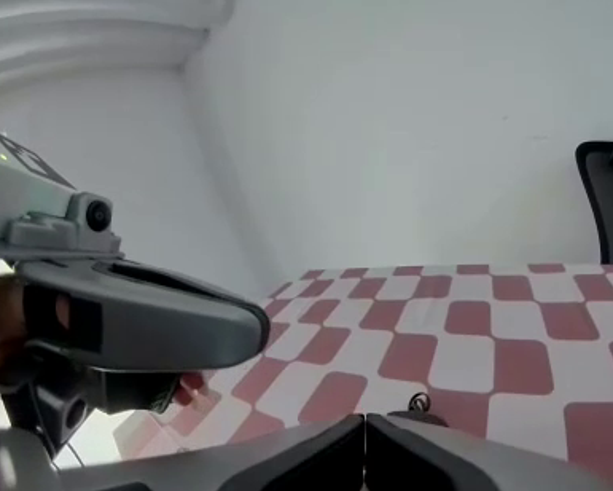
the spot at (x=314, y=378) observed depth: 289mm
estimated depth of the spot at (x=316, y=410): 237mm
lens-to-spot at (x=338, y=278) distance: 576mm
Distance (the spot at (x=225, y=209), the spot at (x=325, y=196)): 755mm
larger camera distance the spot at (x=325, y=196) or the spot at (x=225, y=209): the spot at (x=225, y=209)
depth at the spot at (x=389, y=284): 456mm
